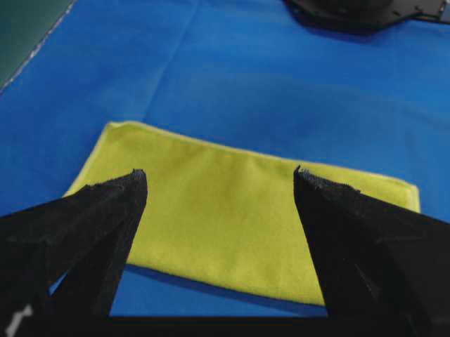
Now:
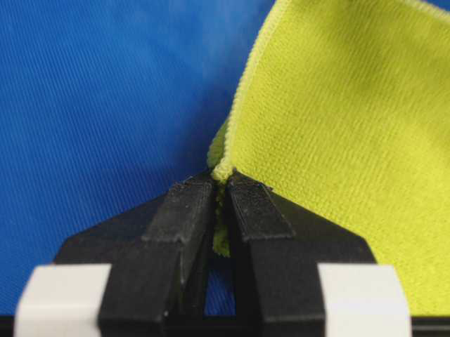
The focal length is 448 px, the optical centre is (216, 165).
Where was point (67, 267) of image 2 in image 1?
out of view
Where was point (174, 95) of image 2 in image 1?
[35, 186]
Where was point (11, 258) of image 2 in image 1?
out of view
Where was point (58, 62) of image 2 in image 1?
out of view
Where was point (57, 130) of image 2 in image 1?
out of view
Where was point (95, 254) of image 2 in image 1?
on the gripper
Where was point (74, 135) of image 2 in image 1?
out of view
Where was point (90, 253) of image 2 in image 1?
on the gripper
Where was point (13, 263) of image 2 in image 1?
out of view
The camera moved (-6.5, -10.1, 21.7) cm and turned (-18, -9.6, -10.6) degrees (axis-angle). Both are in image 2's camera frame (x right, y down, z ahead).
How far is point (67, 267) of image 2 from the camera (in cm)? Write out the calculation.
Match in image 1: out of view, so can't triangulate
Estimated depth ~ 7.4 cm
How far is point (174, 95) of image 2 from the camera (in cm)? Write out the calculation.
Match in image 1: (35, 186)
Lens distortion: small
Corrected for the turn = (35, 186) rotated by (18, 9.6, 10.6) degrees = (124, 18)
Parallax in y = 18 - 95 = -77 px
Pixels from centre = 18 - 165 = -147 px
Depth = (focal length * move down - pixels from centre * move ahead) / parallax = (448 * (-10.1) - (-147) * 21.7) / (-77) = (-4524.8 - (-3189.9)) / (-77) = -1334.9 / (-77) = 17.3 cm
